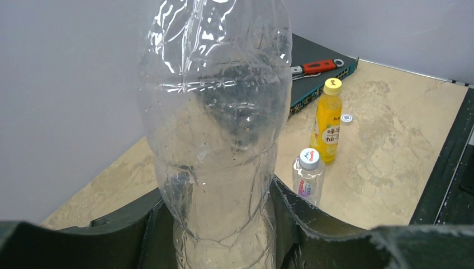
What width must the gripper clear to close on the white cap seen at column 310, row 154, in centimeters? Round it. Edge to edge, the white cap seen at column 310, row 154 spans 3 cm.
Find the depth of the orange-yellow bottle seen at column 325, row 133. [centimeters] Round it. The orange-yellow bottle seen at column 325, row 133 appears at a camera distance of 50 cm.
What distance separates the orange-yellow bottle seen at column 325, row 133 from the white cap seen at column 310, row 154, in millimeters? Going straight from the orange-yellow bottle seen at column 325, row 133 to the white cap seen at column 310, row 154 covers 122 mm.
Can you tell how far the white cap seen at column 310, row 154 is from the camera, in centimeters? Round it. The white cap seen at column 310, row 154 is at a depth of 40 cm.
